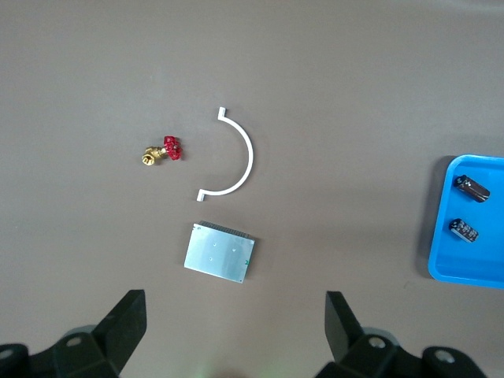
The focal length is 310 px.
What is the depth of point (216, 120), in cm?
63.3
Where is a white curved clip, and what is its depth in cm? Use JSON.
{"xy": [221, 117], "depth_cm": 61.5}
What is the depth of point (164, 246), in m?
0.678
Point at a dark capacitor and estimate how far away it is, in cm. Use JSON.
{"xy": [465, 183], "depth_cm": 59.8}
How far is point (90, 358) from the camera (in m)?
0.093
